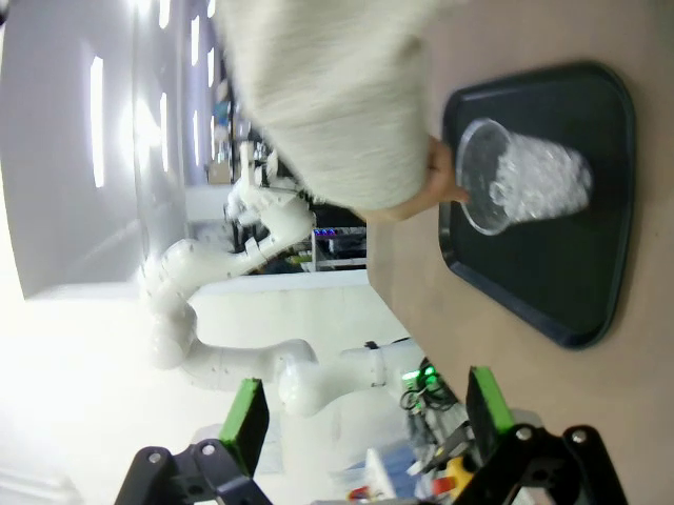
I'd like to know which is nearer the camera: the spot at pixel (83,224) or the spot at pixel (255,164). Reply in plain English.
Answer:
Comparing how far the spot at pixel (83,224) and the spot at pixel (255,164) are from the camera, the nearer is the spot at pixel (255,164).
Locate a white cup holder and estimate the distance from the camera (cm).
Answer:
I don't see the white cup holder anywhere in the frame.
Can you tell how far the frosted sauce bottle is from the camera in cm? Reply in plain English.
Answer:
I don't see any frosted sauce bottle in this image.
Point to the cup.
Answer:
(521,184)
